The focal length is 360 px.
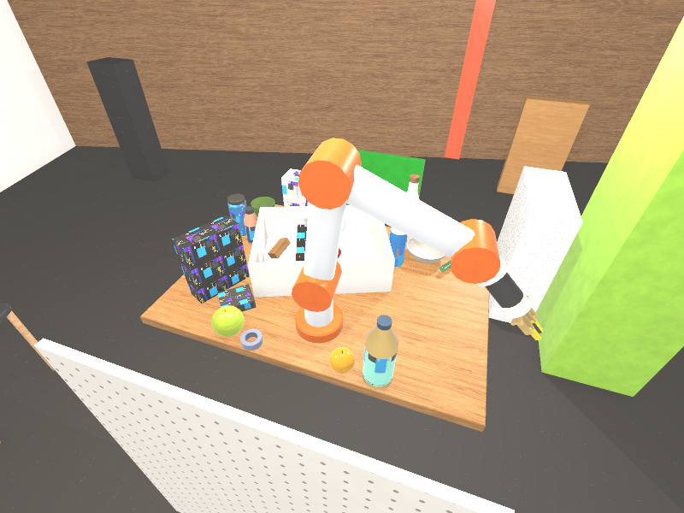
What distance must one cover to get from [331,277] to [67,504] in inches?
59.39

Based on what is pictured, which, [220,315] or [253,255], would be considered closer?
[220,315]

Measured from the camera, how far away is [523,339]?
6.688 feet

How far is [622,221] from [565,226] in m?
0.294

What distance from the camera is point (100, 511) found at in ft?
4.499

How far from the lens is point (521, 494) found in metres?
1.433

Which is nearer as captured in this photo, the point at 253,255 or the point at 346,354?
the point at 346,354

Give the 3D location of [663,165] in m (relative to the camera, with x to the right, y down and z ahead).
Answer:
(1.080, -0.306, 1.197)

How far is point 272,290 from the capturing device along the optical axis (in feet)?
3.340

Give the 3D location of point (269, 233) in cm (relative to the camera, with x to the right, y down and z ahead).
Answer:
(-25.2, -7.9, 124.2)

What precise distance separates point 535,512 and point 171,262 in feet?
8.078

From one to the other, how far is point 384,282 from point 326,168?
50.2 centimetres

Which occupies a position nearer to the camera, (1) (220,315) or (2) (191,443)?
(2) (191,443)

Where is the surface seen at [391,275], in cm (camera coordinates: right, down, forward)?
(14.0, 5.5, 101.5)

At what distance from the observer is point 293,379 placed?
5.979 ft

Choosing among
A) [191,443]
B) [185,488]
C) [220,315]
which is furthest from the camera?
[185,488]

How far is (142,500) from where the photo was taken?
1401mm

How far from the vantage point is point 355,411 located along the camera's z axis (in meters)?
1.693

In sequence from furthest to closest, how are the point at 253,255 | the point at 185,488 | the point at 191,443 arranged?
the point at 185,488 → the point at 253,255 → the point at 191,443

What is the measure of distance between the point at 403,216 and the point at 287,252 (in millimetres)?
595

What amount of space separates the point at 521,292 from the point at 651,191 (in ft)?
2.912

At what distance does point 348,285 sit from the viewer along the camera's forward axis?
1.026m

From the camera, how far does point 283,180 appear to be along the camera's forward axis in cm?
121.9
